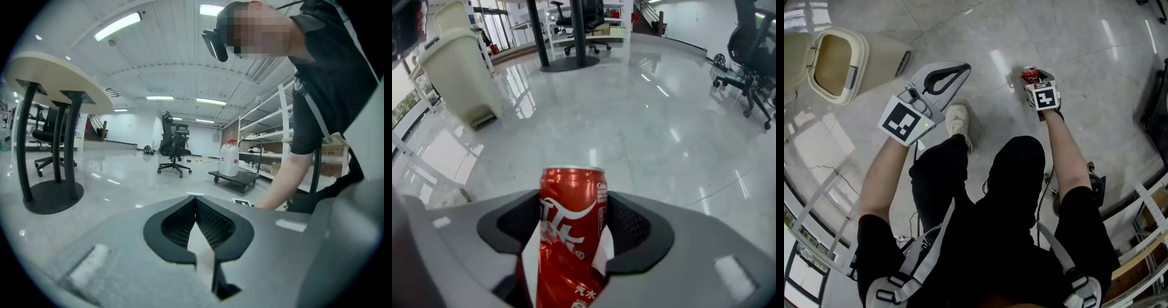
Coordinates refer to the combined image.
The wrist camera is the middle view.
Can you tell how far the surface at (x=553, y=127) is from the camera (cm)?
Approximately 35.6 cm.

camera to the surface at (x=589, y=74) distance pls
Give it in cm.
Approximately 60.3 cm.

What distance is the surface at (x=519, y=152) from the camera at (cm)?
Approximately 30.9 cm.

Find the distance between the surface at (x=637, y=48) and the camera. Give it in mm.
Approximately 1358 mm.

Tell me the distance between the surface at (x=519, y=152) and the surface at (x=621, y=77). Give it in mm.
Approximately 656 mm.

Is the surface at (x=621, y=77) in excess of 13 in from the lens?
Yes.

